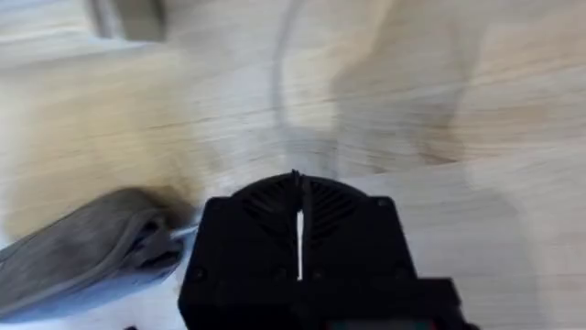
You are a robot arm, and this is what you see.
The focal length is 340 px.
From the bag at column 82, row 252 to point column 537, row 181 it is 13 inches.
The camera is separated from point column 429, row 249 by 10 inches.
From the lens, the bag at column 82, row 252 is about 10 inches away.
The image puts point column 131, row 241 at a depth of 10 inches.
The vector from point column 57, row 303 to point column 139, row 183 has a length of 4 inches.
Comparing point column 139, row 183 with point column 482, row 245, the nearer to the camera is point column 482, row 245.
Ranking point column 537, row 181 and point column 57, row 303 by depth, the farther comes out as point column 57, row 303.
